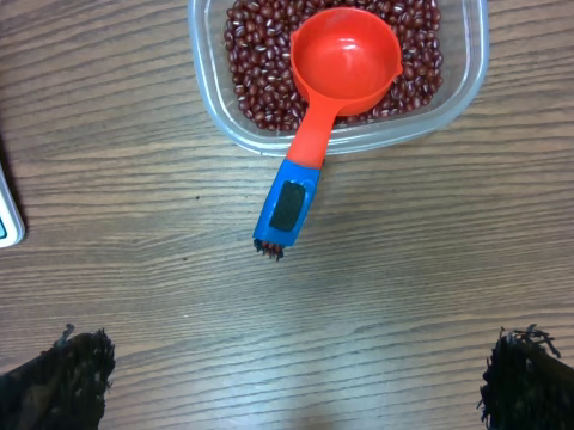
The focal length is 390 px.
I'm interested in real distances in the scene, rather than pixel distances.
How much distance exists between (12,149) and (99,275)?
0.387 ft

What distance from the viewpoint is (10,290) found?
0.333 m

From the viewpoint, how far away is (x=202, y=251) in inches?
12.30

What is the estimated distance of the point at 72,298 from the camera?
1.081 feet

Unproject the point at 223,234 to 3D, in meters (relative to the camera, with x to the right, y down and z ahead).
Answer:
(-0.050, 0.015, 0.308)

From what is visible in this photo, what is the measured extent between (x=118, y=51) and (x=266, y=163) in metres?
0.135

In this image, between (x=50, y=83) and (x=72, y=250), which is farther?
(x=72, y=250)

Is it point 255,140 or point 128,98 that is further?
point 128,98

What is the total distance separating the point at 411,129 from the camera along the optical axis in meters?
0.215

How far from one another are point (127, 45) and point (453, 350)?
0.346 m

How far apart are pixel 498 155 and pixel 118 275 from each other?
1.018ft

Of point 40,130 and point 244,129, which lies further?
point 40,130

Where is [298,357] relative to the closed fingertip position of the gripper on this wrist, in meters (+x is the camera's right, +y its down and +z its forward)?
(0.006, 0.084, 0.228)

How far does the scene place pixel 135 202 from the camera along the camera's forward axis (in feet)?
1.015

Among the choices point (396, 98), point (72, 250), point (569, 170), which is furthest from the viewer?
point (72, 250)

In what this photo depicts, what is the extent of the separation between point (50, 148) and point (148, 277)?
12.5 cm

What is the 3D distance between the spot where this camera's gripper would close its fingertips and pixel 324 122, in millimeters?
149

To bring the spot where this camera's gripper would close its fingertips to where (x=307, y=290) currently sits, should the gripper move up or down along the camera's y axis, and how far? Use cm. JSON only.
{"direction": "down", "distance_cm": 2.6}

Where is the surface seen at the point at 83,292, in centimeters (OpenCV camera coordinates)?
(-16.8, 6.4, 32.8)

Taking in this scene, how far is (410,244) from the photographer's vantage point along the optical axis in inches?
11.69

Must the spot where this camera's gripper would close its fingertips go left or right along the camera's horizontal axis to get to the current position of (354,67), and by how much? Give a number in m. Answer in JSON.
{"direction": "right", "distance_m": 0.039}

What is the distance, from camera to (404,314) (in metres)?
0.308

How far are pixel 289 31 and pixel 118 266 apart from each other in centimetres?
22.4

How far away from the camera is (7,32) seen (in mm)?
293

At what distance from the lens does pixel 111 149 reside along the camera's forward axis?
30.3cm

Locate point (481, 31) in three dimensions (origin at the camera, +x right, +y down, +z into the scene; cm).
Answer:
(10.3, -9.8, 20.0)

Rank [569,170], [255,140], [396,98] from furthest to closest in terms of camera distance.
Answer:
[569,170] > [396,98] > [255,140]
